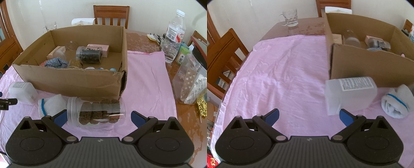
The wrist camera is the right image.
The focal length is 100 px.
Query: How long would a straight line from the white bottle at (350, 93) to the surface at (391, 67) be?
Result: 3.9 inches.
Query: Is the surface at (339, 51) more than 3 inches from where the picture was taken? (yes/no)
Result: Yes.
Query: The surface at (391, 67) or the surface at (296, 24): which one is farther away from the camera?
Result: The surface at (296, 24).
